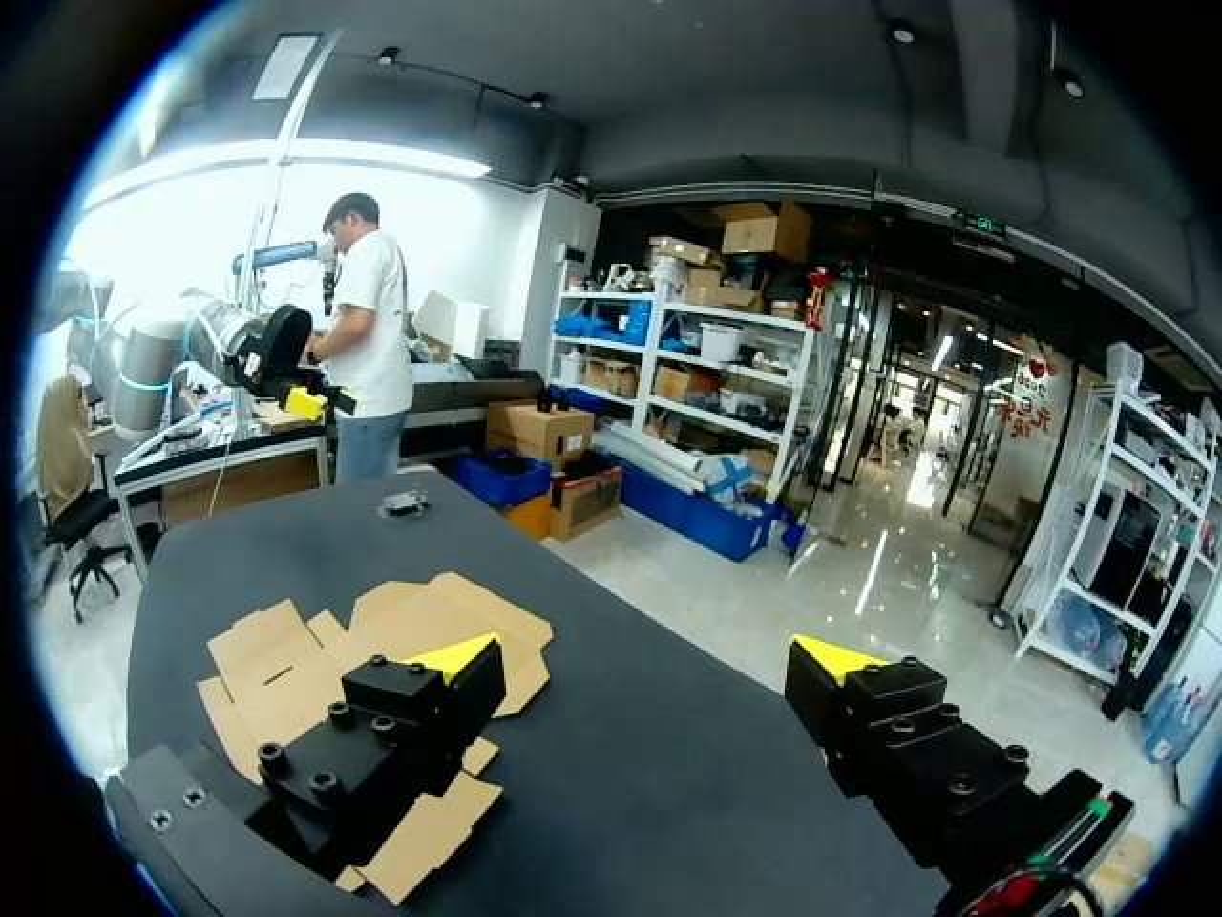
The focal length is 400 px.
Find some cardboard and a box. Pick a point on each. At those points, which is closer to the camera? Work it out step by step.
Cardboard: at (673, 383), depth ≈ 283.2 cm
Box: at (554, 438), depth ≈ 208.9 cm
Compare the depths: 208.9 < 283.2
Closer: box
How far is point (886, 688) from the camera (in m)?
0.06
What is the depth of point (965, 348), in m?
3.88
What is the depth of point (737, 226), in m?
2.23
